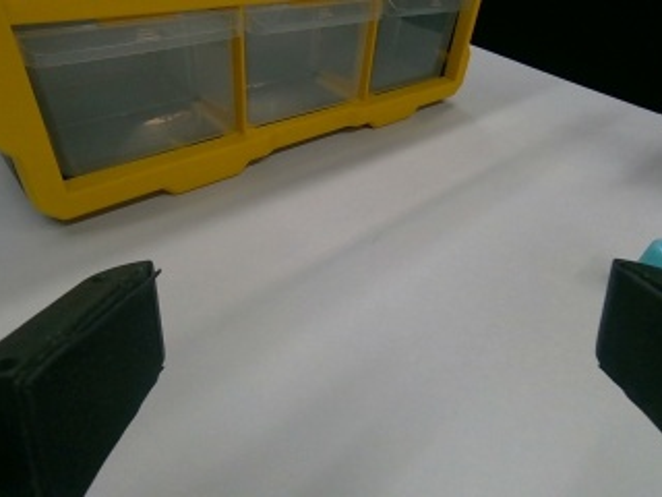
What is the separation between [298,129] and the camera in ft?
1.124

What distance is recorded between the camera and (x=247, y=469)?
0.168m

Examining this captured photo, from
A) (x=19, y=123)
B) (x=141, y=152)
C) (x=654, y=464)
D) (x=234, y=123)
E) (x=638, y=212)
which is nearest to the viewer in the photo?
(x=654, y=464)

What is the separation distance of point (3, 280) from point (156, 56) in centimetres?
14.3

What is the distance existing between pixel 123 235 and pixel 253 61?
0.139m

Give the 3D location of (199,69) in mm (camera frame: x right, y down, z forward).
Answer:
(-80, -109, 272)

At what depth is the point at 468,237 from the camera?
29.3cm

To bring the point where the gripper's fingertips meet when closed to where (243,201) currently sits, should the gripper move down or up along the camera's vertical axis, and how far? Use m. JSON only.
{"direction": "up", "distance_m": 0.038}

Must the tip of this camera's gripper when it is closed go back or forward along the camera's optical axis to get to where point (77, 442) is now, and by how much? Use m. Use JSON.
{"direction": "back", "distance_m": 0.049}

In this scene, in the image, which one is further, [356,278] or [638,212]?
[638,212]

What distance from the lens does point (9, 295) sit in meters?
0.219

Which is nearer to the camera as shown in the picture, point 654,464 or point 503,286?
point 654,464

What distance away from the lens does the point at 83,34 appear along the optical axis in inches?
8.42

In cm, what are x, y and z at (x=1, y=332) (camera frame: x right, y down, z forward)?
(-15.0, 3.8, 20.2)

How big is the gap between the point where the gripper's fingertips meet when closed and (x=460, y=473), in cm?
10.9

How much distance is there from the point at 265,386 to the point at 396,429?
58 mm

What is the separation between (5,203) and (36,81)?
0.304 feet

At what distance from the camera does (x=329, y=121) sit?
1.182ft

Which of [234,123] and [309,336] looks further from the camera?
[234,123]

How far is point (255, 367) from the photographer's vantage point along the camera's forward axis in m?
0.202

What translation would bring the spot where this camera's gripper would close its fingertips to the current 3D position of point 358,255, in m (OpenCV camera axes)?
(0.007, -0.003, 0.154)

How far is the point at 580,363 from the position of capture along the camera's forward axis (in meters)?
0.222

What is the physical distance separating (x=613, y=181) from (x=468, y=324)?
0.234 meters

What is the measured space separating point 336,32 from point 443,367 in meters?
0.250

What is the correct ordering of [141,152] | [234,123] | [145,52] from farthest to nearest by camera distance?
[234,123]
[141,152]
[145,52]

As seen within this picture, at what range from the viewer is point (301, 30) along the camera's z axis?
0.955 feet

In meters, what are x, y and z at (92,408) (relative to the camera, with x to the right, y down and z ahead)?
(-0.036, 0.024, 0.068)
